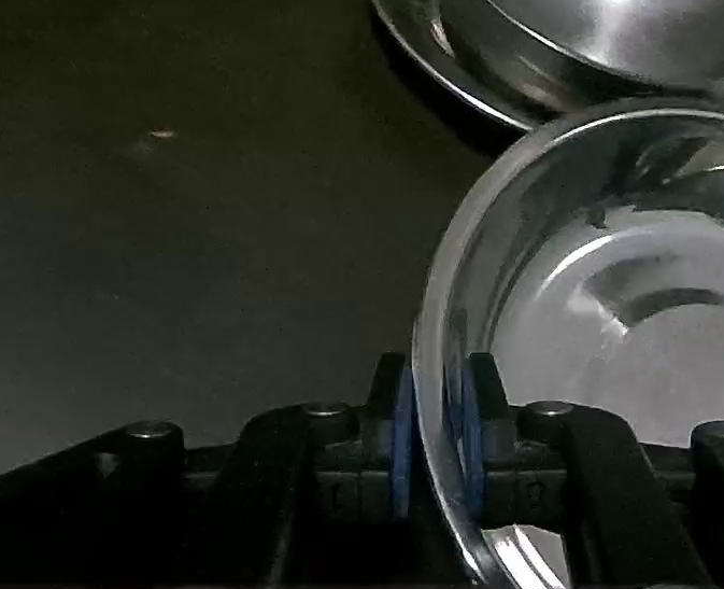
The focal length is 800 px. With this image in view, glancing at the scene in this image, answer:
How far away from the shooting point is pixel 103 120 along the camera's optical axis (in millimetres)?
240

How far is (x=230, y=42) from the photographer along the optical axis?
0.865 ft

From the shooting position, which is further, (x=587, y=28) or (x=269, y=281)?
(x=587, y=28)

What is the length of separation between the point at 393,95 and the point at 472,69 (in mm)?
32

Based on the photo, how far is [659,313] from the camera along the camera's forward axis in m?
0.19

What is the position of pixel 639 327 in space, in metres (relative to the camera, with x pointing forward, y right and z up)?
(0.188, 0.067, -0.009)

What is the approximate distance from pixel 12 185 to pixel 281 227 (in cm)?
8.2

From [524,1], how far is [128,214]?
155 millimetres

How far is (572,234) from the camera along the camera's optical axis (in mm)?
188

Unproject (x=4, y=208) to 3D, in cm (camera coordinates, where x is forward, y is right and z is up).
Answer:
(21.9, -10.5, 2.2)

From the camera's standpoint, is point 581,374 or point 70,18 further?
point 70,18

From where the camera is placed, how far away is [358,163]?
24.7cm

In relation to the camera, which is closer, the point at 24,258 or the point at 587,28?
the point at 24,258

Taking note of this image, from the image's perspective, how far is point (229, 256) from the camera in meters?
0.22

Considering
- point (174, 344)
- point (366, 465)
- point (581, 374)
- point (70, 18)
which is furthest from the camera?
point (70, 18)

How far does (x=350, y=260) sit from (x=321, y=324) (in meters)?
0.02

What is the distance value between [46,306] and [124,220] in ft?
0.11

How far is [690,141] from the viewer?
7.17 inches

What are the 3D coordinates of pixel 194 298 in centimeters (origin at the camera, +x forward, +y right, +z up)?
(21.5, -4.5, -0.2)

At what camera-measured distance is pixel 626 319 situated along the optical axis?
18.9 centimetres

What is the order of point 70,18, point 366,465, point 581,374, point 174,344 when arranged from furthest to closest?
point 70,18
point 174,344
point 581,374
point 366,465

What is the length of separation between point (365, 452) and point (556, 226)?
10.0 cm

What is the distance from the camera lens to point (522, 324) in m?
0.18
